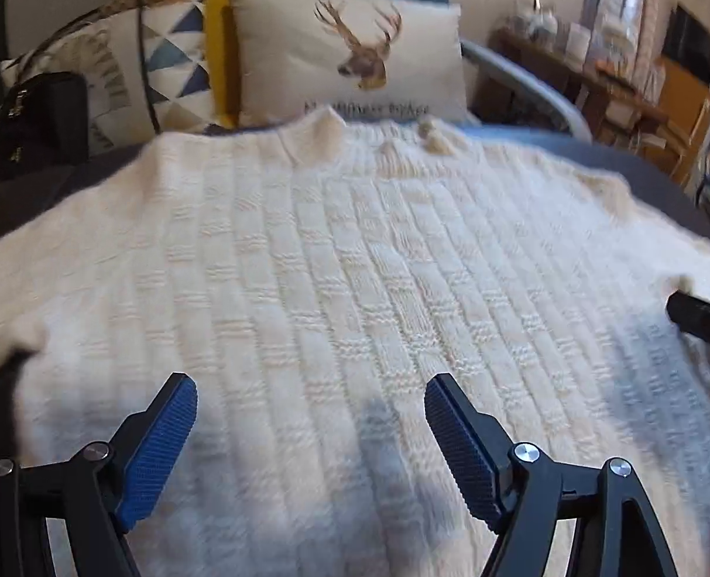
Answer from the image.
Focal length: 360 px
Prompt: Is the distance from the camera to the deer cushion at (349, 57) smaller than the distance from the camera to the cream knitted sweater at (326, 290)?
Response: no

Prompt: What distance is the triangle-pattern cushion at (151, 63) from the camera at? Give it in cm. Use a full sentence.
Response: Along the camera's viewing axis, the triangle-pattern cushion at (151, 63) is 48.3 cm out.

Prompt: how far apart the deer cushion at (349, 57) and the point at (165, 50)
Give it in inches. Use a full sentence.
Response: The vector from the deer cushion at (349, 57) to the point at (165, 50) has a length of 13.7 in.

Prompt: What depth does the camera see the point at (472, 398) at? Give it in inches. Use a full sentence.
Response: From the viewpoint of this photo, the point at (472, 398) is 5.7 in away.

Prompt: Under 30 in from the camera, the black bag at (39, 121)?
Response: yes

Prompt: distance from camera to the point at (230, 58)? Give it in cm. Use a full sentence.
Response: Seen from the camera, the point at (230, 58) lies at a depth of 63.2 cm.

